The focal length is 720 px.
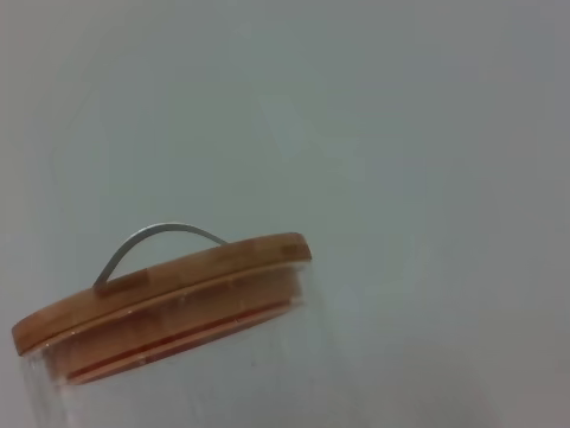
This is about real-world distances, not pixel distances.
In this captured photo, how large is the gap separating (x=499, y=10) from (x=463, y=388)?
222 millimetres

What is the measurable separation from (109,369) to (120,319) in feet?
0.085

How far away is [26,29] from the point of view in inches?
15.70

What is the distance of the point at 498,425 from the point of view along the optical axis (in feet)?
1.364

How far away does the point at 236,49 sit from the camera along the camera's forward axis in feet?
1.350

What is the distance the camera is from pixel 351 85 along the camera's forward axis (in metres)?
0.418

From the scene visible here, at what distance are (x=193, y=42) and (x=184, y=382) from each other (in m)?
0.198

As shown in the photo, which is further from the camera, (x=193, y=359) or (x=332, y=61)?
(x=332, y=61)

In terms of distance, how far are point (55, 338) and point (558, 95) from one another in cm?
31.3

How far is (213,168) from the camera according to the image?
0.404 meters

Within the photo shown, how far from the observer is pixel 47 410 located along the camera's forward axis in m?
0.330

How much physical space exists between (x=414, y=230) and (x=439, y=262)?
0.023m

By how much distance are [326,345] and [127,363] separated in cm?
12.7

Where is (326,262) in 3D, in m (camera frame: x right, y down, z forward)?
(0.024, 0.028, 0.410)

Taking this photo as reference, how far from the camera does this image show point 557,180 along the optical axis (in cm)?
42.7

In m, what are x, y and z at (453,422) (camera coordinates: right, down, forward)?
(0.095, 0.119, 0.413)

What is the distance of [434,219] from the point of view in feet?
1.372

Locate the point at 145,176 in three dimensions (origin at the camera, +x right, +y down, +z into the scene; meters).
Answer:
(-0.078, -0.021, 0.399)

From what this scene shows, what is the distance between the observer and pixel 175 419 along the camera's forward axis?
0.307 metres

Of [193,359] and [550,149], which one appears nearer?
[193,359]

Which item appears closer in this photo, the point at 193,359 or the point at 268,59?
the point at 193,359
